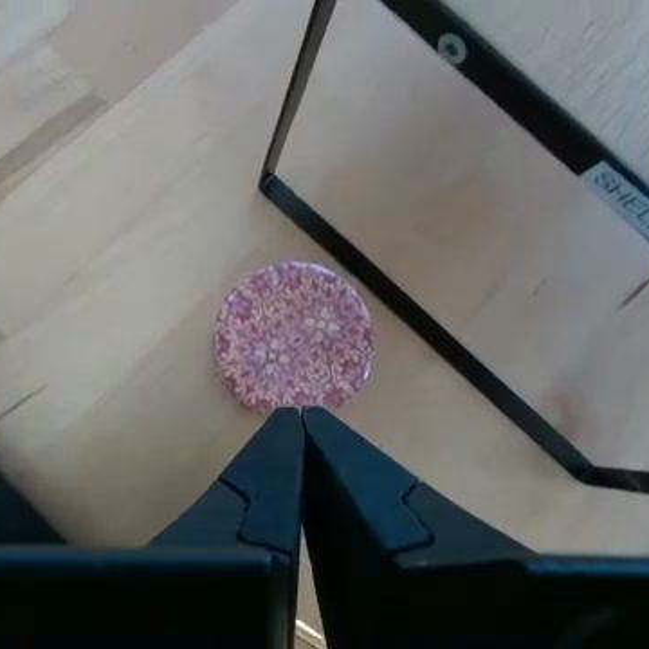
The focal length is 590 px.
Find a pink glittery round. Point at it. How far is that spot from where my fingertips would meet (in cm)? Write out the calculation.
Where the fingertips would meet: pixel (295, 432), depth: about 11.0 cm
Pink glittery round: pixel (294, 339), depth: about 22.1 cm
Forward = object depth - fingertip depth = 22.1 - 11.0 = 11.1 cm
Right of the fingertips: about 1.0 cm
Down from the fingertips: about -1.5 cm
Straight-line distance = sqrt(forward^2 + right^2 + down^2) = sqrt(11.1^2 + 1.0^2 + (-1.5)^2) = 11.2 cm
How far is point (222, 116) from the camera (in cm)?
27.7
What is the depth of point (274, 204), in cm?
27.2
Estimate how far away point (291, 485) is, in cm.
7.2
